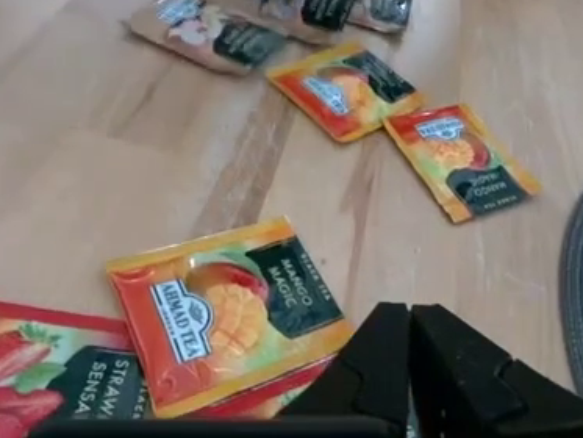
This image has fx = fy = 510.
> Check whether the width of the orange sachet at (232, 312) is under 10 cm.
yes
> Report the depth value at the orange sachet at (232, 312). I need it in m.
0.188 m
